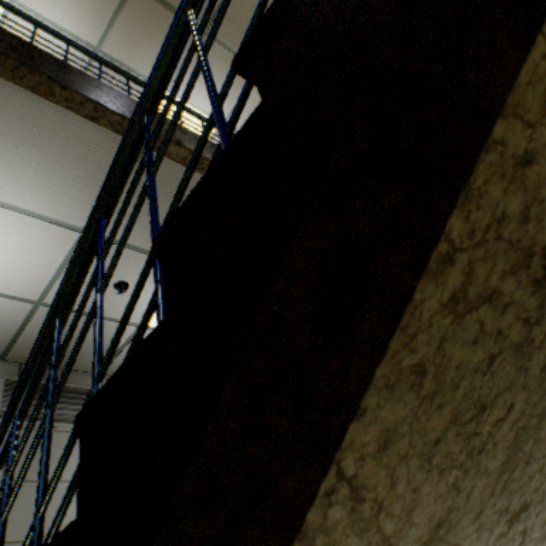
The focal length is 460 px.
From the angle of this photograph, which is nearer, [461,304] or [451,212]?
[451,212]

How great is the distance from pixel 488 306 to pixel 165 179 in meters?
3.19

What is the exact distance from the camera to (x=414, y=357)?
0.68m

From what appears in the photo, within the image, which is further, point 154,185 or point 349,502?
point 154,185

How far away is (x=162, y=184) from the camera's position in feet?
11.9

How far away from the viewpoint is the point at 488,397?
85 cm

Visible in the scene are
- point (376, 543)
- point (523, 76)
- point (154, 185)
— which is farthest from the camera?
point (154, 185)

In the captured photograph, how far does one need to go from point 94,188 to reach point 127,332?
6.23ft

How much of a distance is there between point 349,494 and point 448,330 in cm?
30

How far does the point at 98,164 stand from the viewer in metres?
3.37

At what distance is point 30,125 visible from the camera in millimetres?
3060

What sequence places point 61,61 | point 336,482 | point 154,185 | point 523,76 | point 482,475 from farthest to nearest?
point 61,61
point 154,185
point 482,475
point 336,482
point 523,76

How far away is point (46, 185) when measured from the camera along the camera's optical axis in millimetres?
3417

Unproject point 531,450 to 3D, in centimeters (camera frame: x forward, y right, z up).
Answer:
(104, 61, -41)

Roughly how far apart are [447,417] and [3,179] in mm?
3465

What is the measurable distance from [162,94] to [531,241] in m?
1.12

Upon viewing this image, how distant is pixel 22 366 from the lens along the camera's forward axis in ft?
16.1

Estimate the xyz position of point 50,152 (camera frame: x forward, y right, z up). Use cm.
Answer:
(323, -153, 84)

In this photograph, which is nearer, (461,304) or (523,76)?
(523,76)

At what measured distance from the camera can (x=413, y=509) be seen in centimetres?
83

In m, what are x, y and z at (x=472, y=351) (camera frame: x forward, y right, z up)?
(0.77, 0.35, -0.13)

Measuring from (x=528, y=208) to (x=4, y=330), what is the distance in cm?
483

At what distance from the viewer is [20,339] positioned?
15.2 feet
